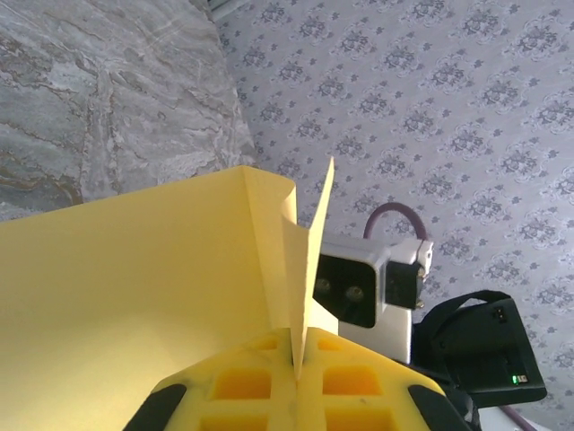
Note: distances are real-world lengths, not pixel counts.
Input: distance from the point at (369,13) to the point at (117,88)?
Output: 444 mm
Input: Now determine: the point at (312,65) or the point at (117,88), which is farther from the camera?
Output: the point at (312,65)
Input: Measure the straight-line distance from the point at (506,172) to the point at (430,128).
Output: 138 mm
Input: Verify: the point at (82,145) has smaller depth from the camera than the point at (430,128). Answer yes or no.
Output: yes
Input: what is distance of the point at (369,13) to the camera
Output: 606 mm
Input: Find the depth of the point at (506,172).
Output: 540 mm
